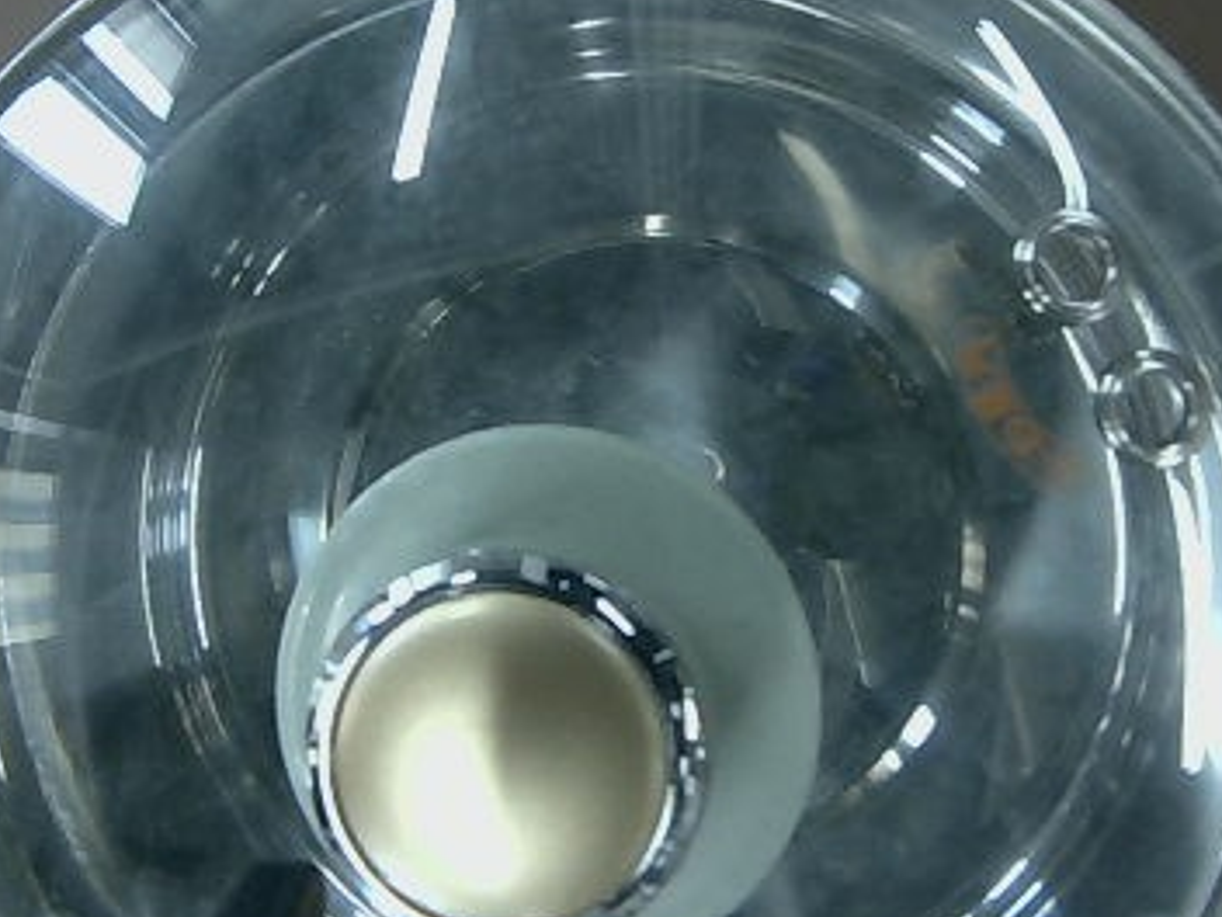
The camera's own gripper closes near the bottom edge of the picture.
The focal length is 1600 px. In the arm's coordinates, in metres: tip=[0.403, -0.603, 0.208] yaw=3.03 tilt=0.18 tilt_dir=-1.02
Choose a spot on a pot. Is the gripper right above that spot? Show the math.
Pot: pixel (789, 661)
Spot straight below the gripper: (822, 773)
Gap right in the image ≈ -0.005 m
Gap up in the image ≈ 0.015 m
Image right, in the arm's axes = (cos(yaw), sin(yaw)) = (cos(3.03), sin(3.03)) = (-0.994, 0.111)
Image up, in the arm's axes = (-sin(yaw), cos(yaw)) = (-0.111, -0.994)
Move = gap right × image right + gap up × image up = -0.005 × (-0.994, 0.111) + 0.015 × (-0.111, -0.994) = (0.003, -0.015) m
Target = tip + move = (0.403, -0.603) + (0.003, -0.015) = (0.406, -0.618) m
Length of the move = √(0.003² + (-0.015)²) = 0.015 m
Lined up (within 0.02 m)? 0.015 < 0.02, so yes
